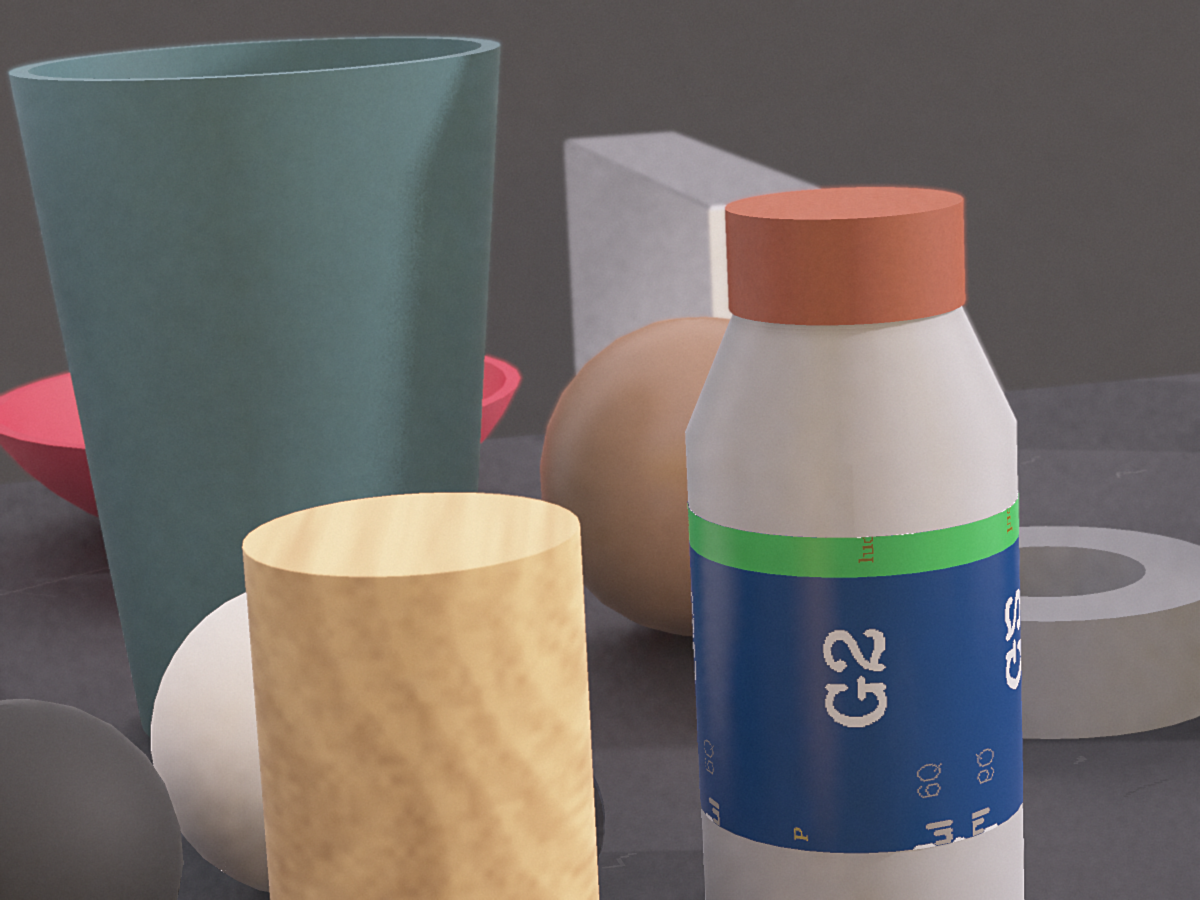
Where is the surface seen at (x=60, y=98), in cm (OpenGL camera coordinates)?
(-8.1, 5.3, -41.5)

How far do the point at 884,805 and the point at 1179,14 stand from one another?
3.877 metres

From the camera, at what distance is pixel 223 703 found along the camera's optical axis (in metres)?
0.361

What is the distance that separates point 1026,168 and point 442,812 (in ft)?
12.832

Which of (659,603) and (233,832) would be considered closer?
(233,832)

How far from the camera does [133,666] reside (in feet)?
1.482

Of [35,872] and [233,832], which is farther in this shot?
[233,832]

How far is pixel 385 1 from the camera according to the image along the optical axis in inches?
154.44

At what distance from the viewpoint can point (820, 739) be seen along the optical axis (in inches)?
13.48

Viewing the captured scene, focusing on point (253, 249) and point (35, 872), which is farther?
point (253, 249)

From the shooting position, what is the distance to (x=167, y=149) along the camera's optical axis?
40.9 centimetres

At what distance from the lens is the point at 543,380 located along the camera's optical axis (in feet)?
13.337

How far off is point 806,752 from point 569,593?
0.285 ft

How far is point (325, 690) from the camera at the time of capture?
0.847 ft

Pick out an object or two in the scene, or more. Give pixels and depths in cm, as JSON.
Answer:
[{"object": "cup", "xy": [261, 291], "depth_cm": 41.4}]

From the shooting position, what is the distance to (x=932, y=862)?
34.6 cm

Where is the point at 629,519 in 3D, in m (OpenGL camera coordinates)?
(0.005, -0.012, -0.468)

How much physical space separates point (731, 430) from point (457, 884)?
9.7cm
